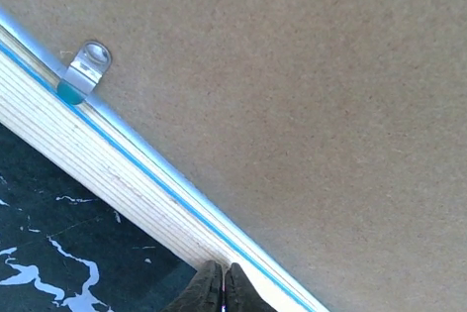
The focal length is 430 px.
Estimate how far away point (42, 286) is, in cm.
15.2
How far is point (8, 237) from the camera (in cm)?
14.1
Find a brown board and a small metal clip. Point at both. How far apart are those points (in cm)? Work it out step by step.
Brown board: pixel (403, 118), depth ≈ 13.7 cm
Small metal clip: pixel (91, 63), depth ≈ 12.0 cm
Difference across the image ≈ 9.6 cm
Depth difference = 13.7 - 12.0 = 1.7 cm
Distance = √(difference across the image² + depth difference²) = √(9.6² + 1.7²) = 9.7 cm
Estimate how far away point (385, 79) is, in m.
0.129
